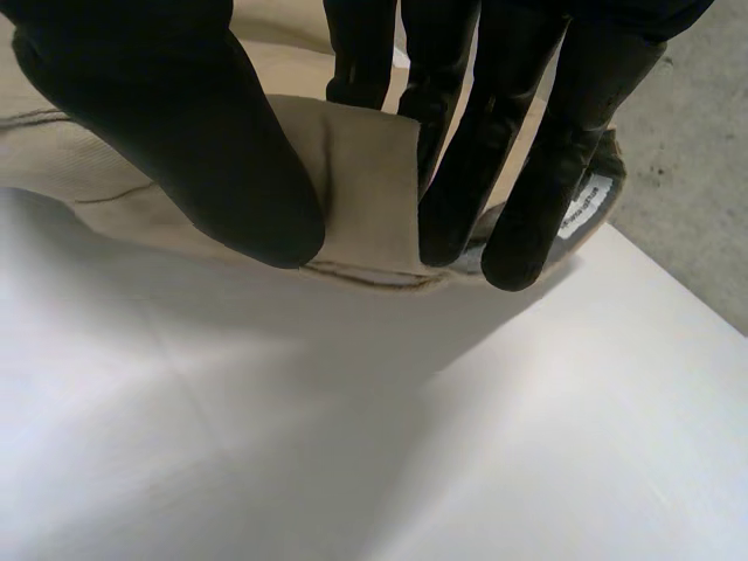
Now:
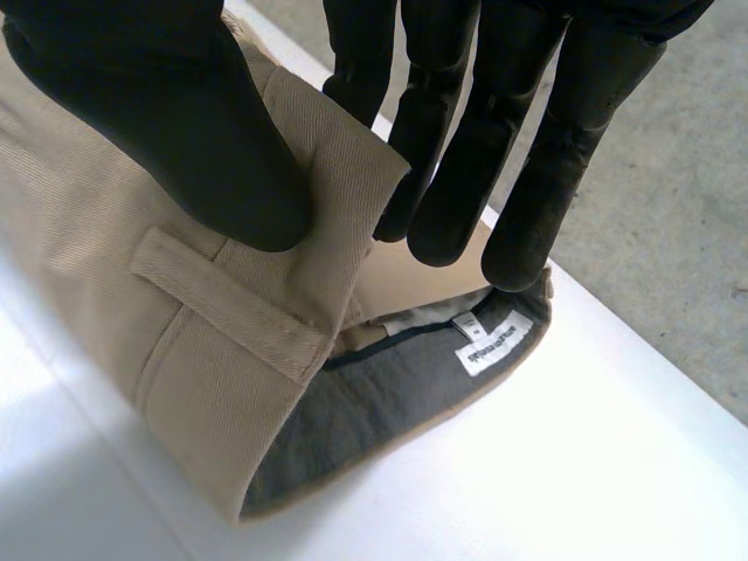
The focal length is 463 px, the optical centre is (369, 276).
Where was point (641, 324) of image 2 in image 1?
[736, 315]
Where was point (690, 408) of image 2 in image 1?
out of view
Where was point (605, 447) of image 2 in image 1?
[658, 421]
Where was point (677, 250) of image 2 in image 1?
out of view
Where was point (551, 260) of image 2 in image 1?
[631, 242]
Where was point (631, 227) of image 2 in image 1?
[726, 205]
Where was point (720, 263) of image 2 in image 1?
out of view
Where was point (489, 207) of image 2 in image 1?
hidden
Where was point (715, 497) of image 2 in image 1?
out of view
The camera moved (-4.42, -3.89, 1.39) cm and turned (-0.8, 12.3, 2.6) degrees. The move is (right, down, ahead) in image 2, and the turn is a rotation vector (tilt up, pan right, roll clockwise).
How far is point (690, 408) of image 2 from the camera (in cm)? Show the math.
Same point in image 1: out of view, so can't triangulate
Depth by eye ≈ 47.6 cm
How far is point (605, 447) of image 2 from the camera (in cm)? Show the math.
Same point in image 1: (658, 421)
Lens distortion: small
With the camera's turn undone = (658, 421) rotated by (0.8, -12.3, -2.6) degrees = (539, 390)
Shift in x = 539 - 605 = -66 px
Pixels from centre = 539 - 369 = 170 px
Depth = (focal length × move right - pixels from centre × move ahead) / shift = (463 × (-4.42) - 170 × 1.39) / (-66) = (-2046.46 - 236.3) / (-66) = -2282.76 / (-66) = 34.6 cm
